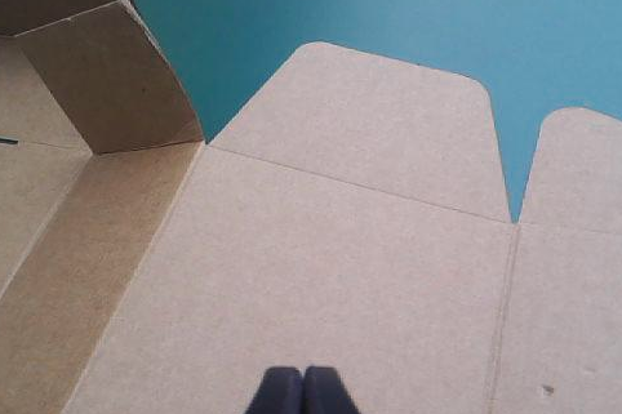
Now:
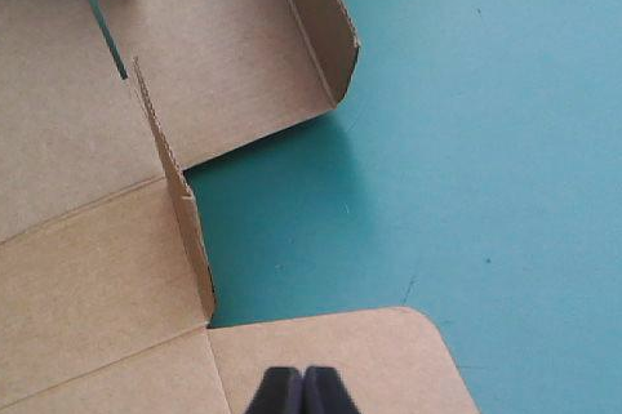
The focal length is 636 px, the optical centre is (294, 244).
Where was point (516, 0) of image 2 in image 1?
[451, 55]
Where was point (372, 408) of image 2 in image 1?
out of view
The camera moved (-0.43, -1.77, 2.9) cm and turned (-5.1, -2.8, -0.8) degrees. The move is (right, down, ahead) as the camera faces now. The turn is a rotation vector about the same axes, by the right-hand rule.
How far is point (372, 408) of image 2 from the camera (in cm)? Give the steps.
Same point in image 1: out of view, so can't triangulate
Depth by eye ≈ 27.9 cm
